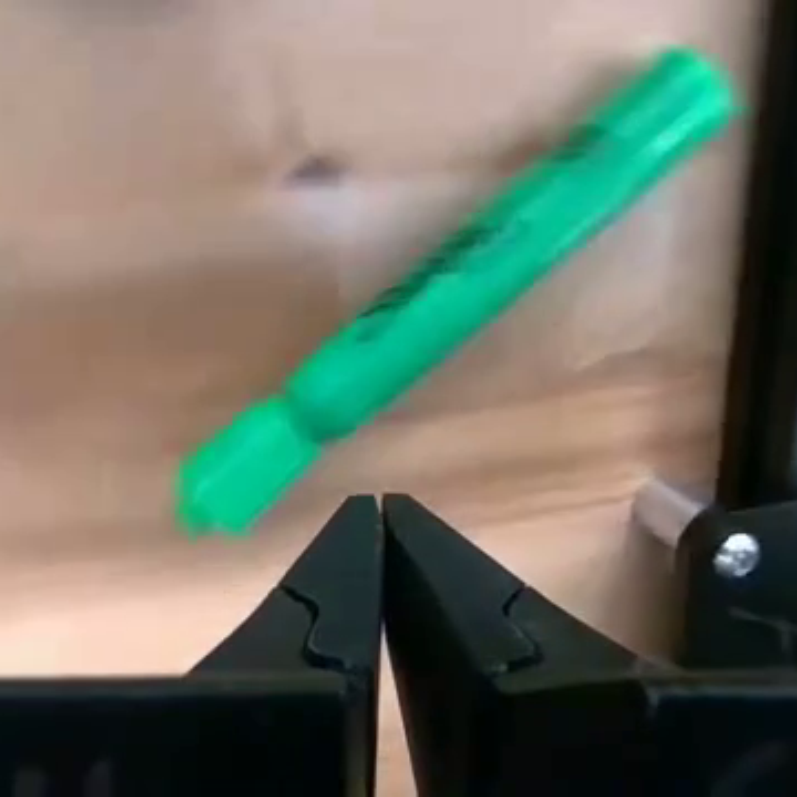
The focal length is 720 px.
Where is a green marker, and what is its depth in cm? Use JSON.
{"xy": [674, 107], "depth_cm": 12.3}
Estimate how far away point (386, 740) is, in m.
0.176
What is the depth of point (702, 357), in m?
0.162
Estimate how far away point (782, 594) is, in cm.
15.2
